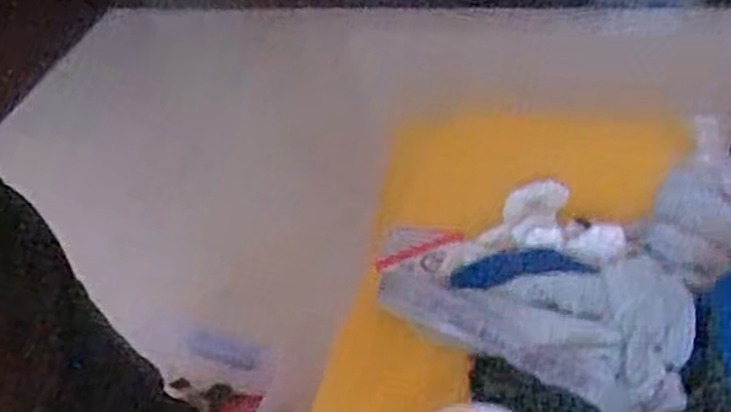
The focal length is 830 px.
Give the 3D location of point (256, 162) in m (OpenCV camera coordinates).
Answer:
(-0.189, -0.075, 1.444)

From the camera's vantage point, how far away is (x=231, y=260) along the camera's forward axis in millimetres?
1447

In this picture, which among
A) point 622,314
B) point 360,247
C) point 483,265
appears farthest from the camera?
point 360,247

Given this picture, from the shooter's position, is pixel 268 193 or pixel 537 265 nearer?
pixel 537 265

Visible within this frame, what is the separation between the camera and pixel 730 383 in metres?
0.664

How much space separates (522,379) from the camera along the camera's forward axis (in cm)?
73.0

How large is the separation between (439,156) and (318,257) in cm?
27.0

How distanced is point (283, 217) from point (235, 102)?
0.703 feet

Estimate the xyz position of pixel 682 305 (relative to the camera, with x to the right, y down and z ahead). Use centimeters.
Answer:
(27.3, 8.6, 70.7)

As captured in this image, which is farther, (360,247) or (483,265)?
(360,247)

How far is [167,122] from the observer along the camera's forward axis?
57.09 inches

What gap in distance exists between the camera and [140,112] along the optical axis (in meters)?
1.439

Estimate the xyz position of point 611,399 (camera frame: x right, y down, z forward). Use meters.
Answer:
(0.206, 0.162, 0.694)

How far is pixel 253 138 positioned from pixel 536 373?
834 millimetres

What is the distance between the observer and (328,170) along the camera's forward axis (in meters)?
1.401

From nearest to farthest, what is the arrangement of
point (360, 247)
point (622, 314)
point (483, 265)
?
point (622, 314) < point (483, 265) < point (360, 247)

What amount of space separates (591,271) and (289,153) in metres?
0.751

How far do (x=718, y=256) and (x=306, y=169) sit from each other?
75.2cm

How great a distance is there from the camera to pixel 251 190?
144.2 cm

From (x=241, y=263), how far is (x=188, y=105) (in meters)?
0.293

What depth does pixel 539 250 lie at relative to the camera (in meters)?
0.794

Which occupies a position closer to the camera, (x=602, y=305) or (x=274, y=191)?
(x=602, y=305)

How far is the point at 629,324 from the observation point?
72.0cm
